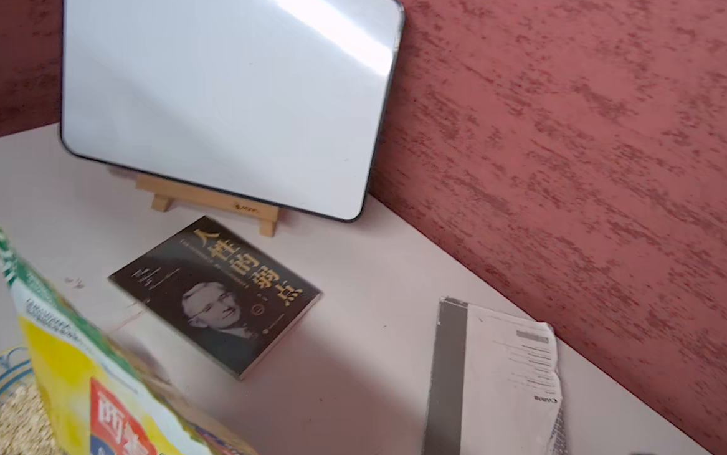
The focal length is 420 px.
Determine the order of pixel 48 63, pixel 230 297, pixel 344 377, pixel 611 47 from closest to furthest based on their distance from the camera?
1. pixel 611 47
2. pixel 344 377
3. pixel 230 297
4. pixel 48 63

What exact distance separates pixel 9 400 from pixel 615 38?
69.5 centimetres

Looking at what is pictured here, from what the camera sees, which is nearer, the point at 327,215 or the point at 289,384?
the point at 289,384

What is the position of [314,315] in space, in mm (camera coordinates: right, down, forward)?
(-61, 113, 582)

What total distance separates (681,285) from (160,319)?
25.45 inches

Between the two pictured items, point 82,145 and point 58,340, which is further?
point 82,145

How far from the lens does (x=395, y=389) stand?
525mm

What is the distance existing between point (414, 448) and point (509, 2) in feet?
1.66

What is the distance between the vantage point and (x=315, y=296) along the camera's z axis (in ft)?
1.94

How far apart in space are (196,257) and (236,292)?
7.7 cm

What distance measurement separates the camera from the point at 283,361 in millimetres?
531

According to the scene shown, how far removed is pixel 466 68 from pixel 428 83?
0.07 meters

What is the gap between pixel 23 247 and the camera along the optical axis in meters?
0.59

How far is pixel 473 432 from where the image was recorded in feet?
1.59

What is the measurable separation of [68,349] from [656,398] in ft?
2.29

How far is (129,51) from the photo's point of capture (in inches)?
23.76

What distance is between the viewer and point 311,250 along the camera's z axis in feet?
2.17

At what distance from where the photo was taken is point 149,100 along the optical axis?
617 millimetres

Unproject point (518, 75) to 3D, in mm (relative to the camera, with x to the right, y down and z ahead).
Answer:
(201, -181, 521)

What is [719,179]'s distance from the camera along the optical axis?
0.41 metres

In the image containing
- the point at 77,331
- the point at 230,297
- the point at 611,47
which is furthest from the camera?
the point at 230,297

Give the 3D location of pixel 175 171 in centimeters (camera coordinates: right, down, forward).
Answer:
(-25.7, -7.1, 64.0)

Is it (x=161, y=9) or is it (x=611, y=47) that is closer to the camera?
(x=611, y=47)
